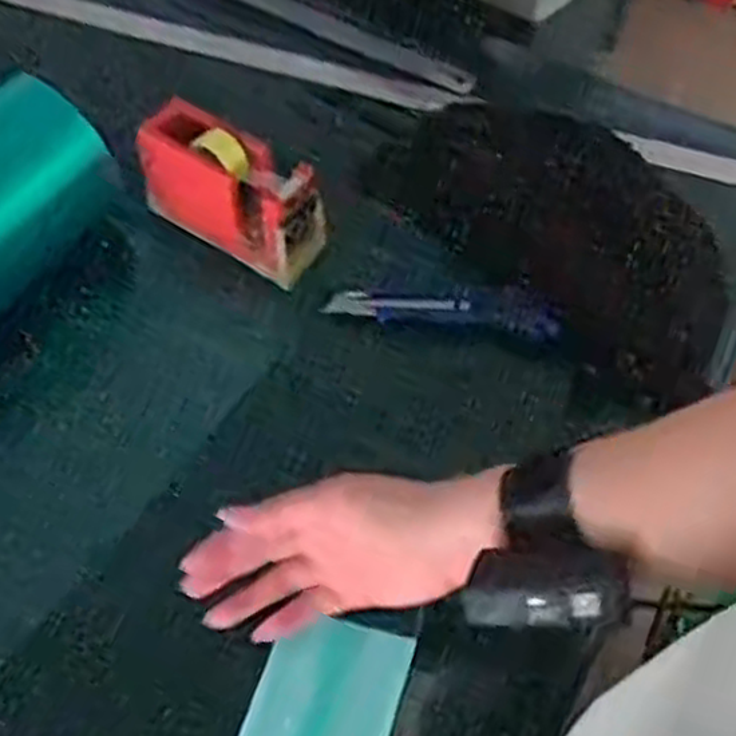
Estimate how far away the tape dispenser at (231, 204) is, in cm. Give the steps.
Opposite edges: (137, 132), (326, 242)
Real size ≈ 15.7 cm
Size in pixels = √((326 − 137)² + (242 − 132)²) = 219 px
Focal length ≈ 940 px
Depth = focal length × real size ÷ size in pixels = 940 × 15.7 ÷ 219 = 67.4 cm
